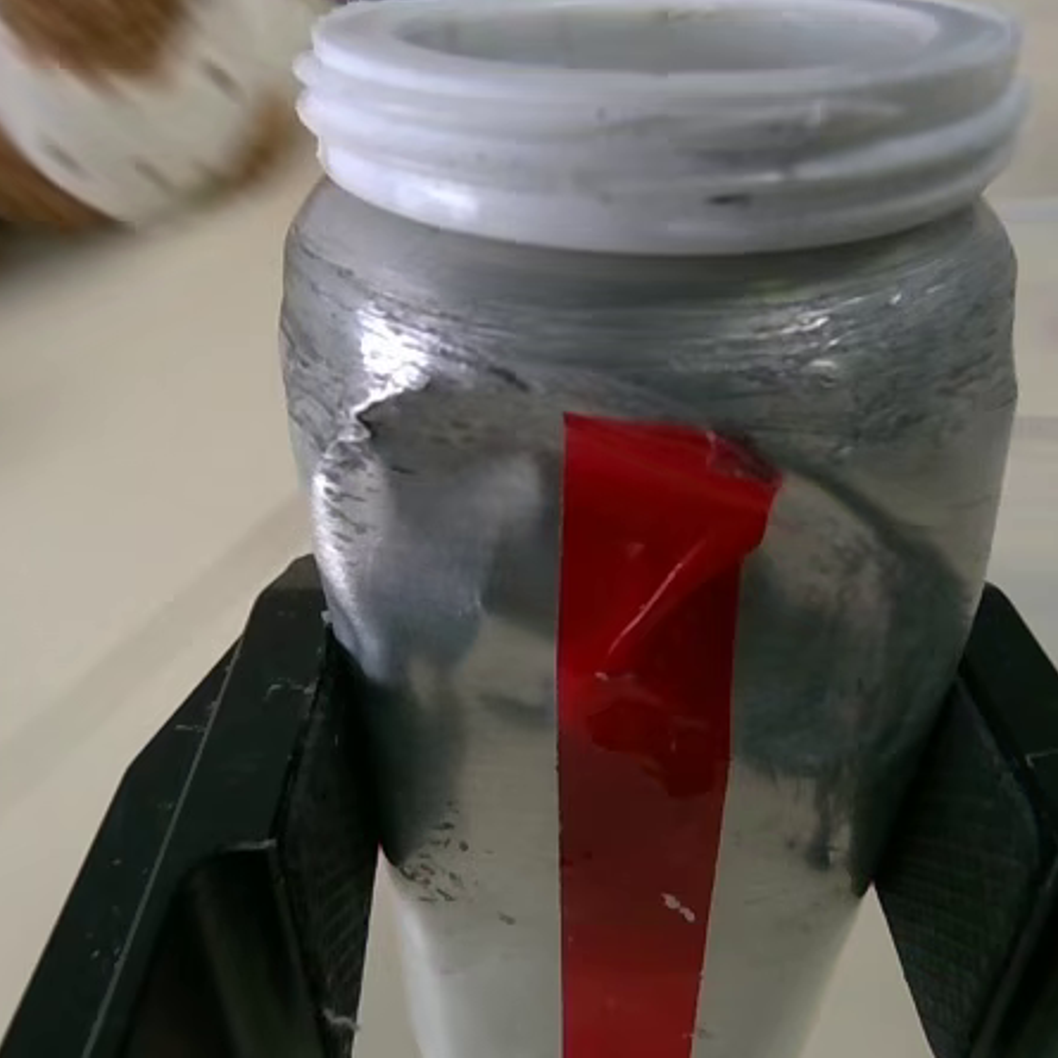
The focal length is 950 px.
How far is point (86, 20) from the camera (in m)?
0.269
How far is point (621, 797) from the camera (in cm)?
6.3
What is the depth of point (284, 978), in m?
0.063
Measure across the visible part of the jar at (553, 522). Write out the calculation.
Physical span ≈ 4.6 cm
Endpoints: (313, 518), (993, 531)
Span in pixels = √((993 − 313)² + (531 − 518)²) = 680 px
